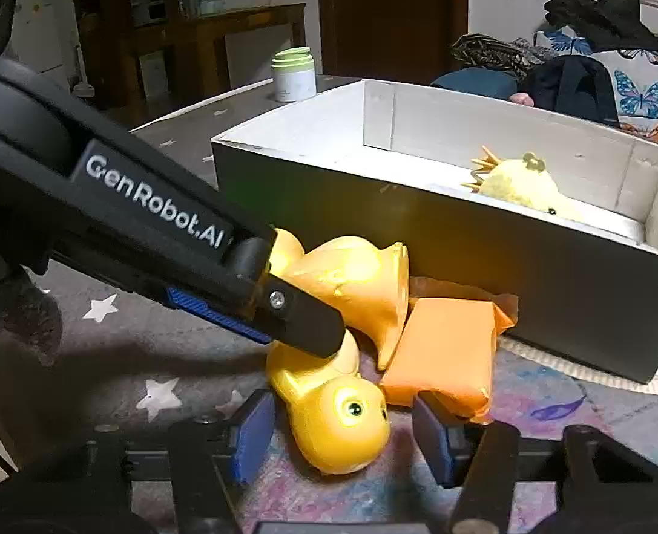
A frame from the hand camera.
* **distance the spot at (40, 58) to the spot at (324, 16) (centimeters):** 293.2
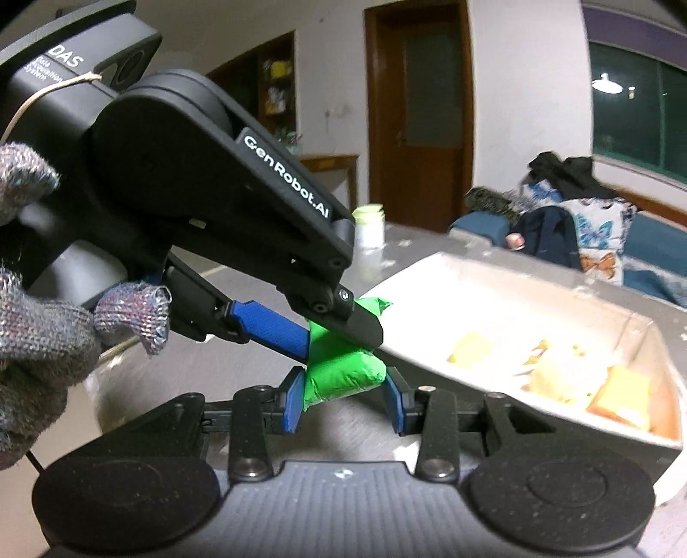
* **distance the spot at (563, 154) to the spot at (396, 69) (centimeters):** 144.1
